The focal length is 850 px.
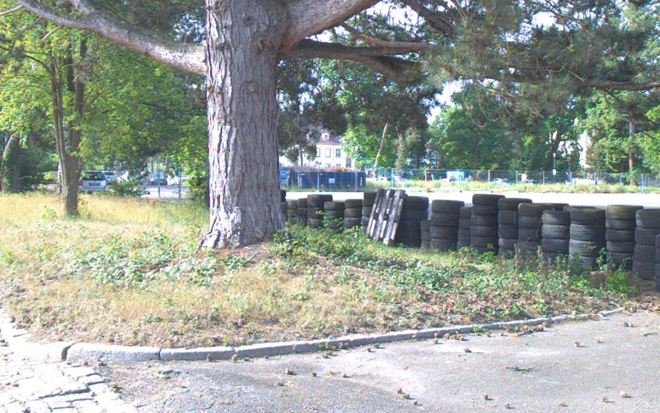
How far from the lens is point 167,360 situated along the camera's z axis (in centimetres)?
690

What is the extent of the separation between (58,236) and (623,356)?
39.4 ft

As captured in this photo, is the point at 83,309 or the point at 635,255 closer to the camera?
the point at 83,309

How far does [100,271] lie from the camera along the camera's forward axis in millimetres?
10684

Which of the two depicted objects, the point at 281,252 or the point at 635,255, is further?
the point at 635,255

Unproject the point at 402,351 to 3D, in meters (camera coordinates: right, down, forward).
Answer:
(0.63, 1.20, 7.39)

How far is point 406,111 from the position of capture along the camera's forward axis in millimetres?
17431

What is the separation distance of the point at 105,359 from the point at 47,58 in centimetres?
1606

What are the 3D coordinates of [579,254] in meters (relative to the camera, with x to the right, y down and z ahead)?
(3.52, 0.66, 11.80)

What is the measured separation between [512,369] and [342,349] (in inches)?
61.2

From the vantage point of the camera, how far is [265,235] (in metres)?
10.8

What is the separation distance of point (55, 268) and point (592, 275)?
24.0 feet

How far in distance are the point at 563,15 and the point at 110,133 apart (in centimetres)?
1423

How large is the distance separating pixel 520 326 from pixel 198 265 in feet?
12.1

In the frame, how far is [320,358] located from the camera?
720 cm

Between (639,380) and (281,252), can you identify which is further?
(281,252)

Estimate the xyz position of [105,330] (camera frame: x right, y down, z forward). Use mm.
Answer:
(-1963, 1032, 7548)

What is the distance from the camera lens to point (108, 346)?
6984 mm

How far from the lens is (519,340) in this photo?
25.8ft

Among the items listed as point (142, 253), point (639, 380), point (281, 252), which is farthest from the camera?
point (142, 253)

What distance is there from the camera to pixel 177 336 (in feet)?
23.8

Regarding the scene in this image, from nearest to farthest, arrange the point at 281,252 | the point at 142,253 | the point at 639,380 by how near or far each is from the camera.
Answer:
the point at 639,380 < the point at 281,252 < the point at 142,253

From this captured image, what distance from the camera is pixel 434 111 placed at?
16703mm
